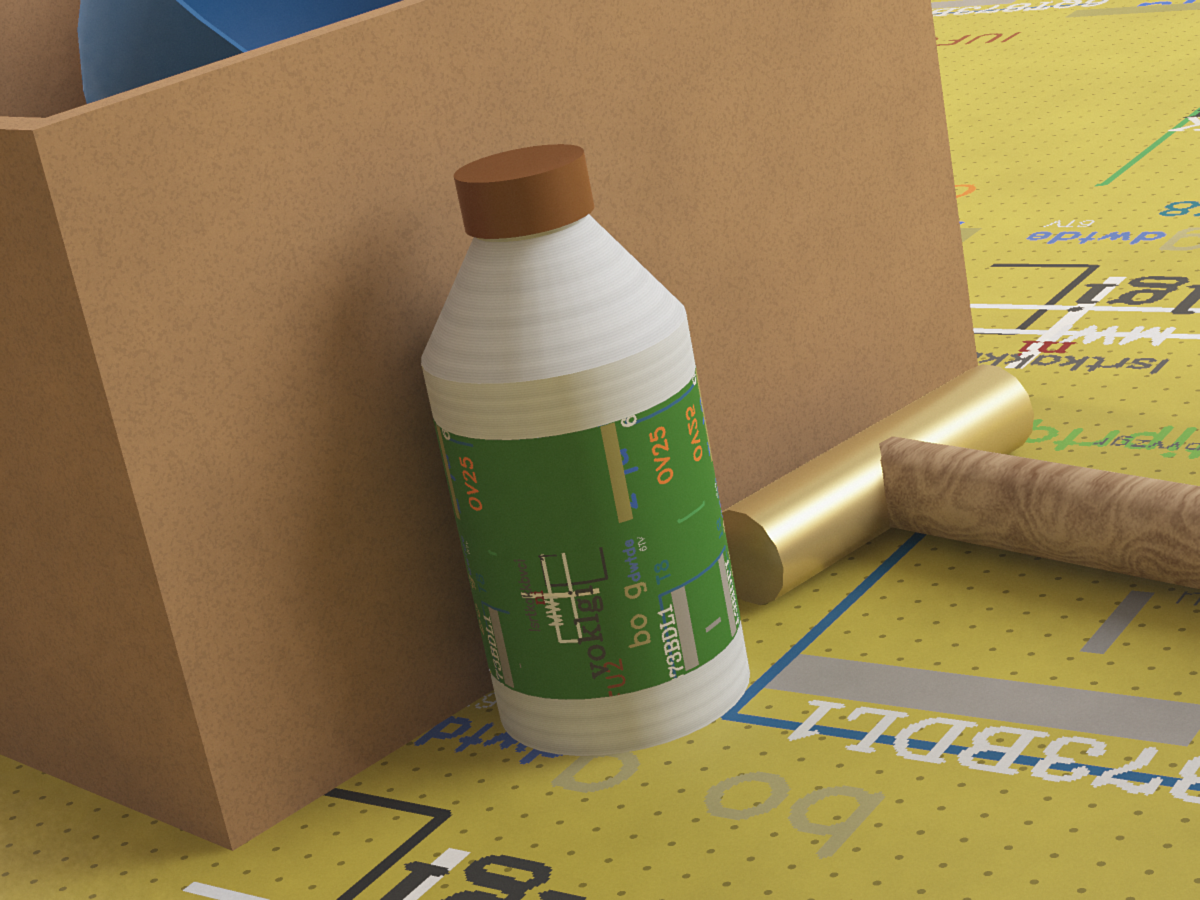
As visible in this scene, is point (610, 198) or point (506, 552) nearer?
point (506, 552)

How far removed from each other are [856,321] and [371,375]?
0.599ft

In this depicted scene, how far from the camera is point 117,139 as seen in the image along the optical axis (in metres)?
0.461

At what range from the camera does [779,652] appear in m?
0.549

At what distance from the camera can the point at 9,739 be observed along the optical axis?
0.568m

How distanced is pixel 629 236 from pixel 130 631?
0.167 meters

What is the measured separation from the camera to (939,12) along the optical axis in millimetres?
1280

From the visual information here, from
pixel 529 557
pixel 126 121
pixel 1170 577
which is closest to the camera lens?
pixel 126 121

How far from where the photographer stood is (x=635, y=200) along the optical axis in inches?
22.58

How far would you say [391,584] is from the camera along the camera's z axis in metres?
0.530

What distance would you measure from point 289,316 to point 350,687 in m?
0.091

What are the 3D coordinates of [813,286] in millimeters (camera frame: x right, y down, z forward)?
(61, -47, 630)

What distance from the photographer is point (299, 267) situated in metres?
0.499

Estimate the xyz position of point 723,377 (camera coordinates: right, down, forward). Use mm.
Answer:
(34, -20, 607)

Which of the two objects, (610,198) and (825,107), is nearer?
(610,198)

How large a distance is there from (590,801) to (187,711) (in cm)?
9.3

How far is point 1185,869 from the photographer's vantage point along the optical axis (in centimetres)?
42.9
